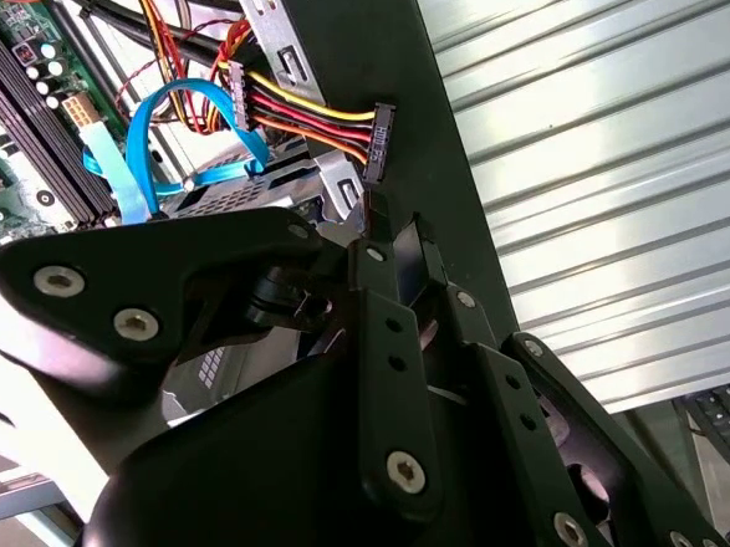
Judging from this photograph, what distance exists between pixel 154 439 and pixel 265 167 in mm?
212

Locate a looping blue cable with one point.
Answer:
[139,149]

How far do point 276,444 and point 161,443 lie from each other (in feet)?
0.05

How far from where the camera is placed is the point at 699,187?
1.168ft

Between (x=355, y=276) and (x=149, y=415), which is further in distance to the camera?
(x=355, y=276)

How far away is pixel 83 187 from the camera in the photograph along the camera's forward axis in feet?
1.07

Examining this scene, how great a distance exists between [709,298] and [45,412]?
472mm

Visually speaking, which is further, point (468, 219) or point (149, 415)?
point (468, 219)

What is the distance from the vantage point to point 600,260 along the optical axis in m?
0.39

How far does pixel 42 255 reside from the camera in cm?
7.1

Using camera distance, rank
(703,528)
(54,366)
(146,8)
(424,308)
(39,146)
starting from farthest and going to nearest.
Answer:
(39,146)
(146,8)
(424,308)
(703,528)
(54,366)

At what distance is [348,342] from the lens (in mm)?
92

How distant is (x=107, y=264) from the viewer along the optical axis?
0.249 feet

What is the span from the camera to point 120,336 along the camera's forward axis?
0.07 meters

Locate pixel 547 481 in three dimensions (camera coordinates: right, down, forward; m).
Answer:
(0.027, 0.031, 0.074)

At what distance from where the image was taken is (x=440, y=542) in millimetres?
67

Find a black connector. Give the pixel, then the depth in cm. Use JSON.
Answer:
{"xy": [378, 141], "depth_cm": 14.6}

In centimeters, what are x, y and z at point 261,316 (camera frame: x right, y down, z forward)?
(-2.3, 0.9, 10.7)

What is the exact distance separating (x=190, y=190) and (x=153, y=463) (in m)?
0.23
